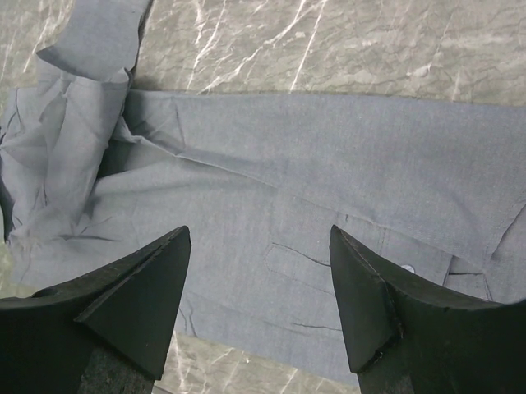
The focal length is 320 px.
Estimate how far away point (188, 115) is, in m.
0.320
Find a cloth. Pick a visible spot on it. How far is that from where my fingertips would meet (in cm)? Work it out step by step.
Where the fingertips would meet: pixel (257, 235), depth: about 14.9 cm
Cloth: pixel (110, 166), depth: about 36.4 cm
Forward = object depth - fingertip depth = 36.4 - 14.9 = 21.5 cm
Right of the fingertips: about -17.5 cm
Down from the fingertips: about -5.1 cm
Distance = sqrt(forward^2 + right^2 + down^2) = sqrt(21.5^2 + (-17.5)^2 + (-5.1)^2) = 28.2 cm
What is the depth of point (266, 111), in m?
0.288
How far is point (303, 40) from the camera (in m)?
0.278
